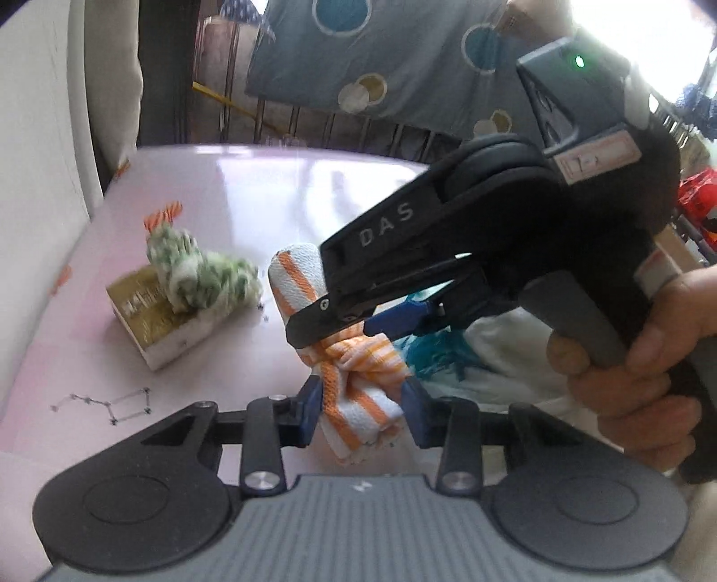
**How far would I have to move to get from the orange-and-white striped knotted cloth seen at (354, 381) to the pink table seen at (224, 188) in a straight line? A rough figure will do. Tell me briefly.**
Estimated: 29cm.

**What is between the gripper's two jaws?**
An orange-and-white striped knotted cloth

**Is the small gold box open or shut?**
Shut

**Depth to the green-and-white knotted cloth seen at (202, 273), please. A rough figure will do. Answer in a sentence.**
It's roughly 20cm from the lens.

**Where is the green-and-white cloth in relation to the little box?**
The green-and-white cloth is resting against the top of the little box.

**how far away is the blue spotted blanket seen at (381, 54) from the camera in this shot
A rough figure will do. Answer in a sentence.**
Its depth is about 100cm.

